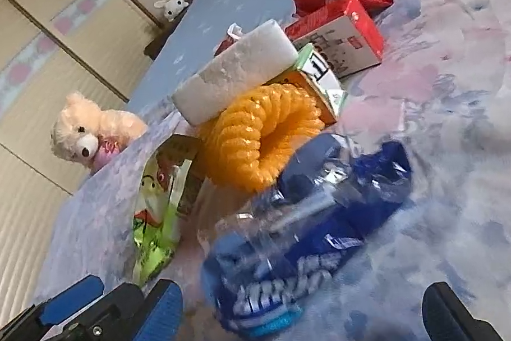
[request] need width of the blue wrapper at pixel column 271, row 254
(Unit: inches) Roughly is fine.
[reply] It measures about 2 inches.
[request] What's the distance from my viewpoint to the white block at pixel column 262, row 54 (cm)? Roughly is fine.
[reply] Depth: 19 centimetres.
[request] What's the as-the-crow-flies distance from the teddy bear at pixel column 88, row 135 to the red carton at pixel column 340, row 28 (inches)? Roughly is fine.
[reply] Looks like 21 inches.
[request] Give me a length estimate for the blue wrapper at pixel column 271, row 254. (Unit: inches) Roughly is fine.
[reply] Approximately 4 inches.
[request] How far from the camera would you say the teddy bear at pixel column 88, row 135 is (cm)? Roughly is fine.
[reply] The teddy bear at pixel column 88, row 135 sits about 54 centimetres away.
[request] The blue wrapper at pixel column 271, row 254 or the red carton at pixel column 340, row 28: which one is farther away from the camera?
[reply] The more distant is the red carton.
